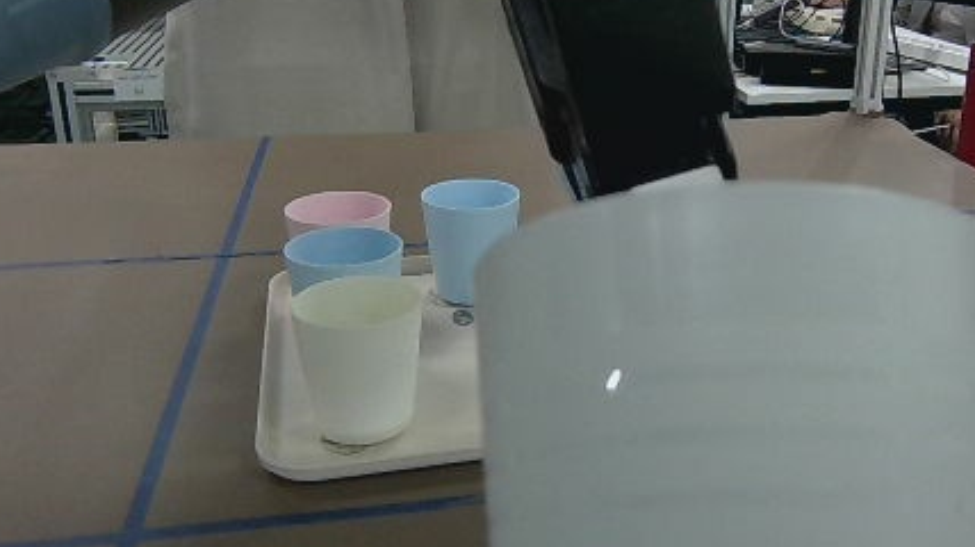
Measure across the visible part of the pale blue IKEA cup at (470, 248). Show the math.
True size ≈ 10.3 cm
Edges: (470, 178), (470, 304)
Apparent size = 304 - 178 = 126 px
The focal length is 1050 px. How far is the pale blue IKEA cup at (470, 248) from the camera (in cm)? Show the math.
Distance = focal length * true size / apparent size = 1050 * 10.3 / 126 = 85.8 cm
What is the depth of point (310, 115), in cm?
184.3
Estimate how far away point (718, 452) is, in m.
0.16
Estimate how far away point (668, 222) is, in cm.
15.8
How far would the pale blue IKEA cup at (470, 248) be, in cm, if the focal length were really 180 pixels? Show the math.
Distance = focal length * true size / apparent size = 180 * 10.3 / 126 = 14.7 cm
